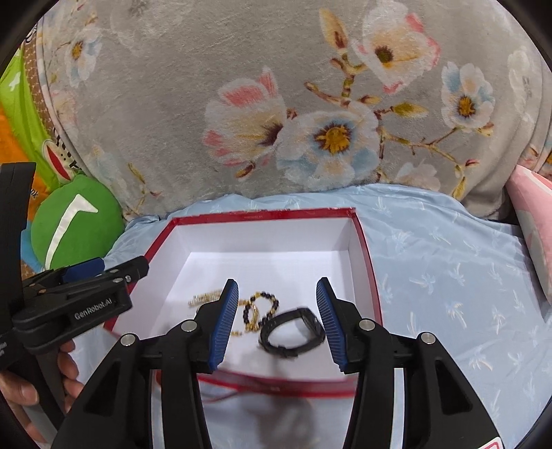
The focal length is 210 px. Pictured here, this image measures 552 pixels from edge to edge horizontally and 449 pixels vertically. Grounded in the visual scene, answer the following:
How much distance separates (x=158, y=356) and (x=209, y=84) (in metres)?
0.392

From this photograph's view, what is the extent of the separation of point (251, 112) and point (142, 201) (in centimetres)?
40.9

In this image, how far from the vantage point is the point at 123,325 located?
22.7 cm

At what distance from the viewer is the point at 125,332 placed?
0.743ft

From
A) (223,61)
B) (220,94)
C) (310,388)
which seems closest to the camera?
(310,388)

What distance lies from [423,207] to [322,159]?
0.237 meters

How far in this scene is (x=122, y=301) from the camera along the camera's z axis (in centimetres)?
9.9

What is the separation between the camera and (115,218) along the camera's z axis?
1.726 feet

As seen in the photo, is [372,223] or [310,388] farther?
[372,223]

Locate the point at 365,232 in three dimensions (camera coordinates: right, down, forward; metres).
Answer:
(0.161, 0.001, 0.369)

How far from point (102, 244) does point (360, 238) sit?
0.675 meters

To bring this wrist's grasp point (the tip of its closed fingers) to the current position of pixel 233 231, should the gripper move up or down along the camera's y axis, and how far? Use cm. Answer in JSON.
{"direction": "up", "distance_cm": 3.7}

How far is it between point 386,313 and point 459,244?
23.1 centimetres

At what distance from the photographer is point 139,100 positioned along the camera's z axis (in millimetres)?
308

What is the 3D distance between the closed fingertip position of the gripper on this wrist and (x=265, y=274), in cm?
23.1

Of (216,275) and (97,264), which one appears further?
(216,275)

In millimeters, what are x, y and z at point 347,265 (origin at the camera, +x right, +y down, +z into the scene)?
(117, 55, 343)

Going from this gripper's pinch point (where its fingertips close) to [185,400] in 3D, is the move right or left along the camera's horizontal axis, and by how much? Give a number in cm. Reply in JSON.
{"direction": "left", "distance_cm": 2.7}

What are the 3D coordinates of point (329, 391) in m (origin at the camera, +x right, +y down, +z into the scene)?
(0.056, 0.170, 0.179)

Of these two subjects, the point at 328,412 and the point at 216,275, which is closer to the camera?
the point at 328,412

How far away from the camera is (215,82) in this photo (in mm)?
293

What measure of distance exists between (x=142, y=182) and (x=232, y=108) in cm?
31.9

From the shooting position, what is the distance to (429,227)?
1.131 ft

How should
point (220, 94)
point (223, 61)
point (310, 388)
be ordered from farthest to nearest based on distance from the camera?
point (220, 94) > point (223, 61) > point (310, 388)

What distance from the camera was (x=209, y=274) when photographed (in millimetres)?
372

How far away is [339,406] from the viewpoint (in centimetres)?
17.6

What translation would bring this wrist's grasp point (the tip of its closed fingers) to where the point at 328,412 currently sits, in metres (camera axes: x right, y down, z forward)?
(0.057, 0.167, 0.043)
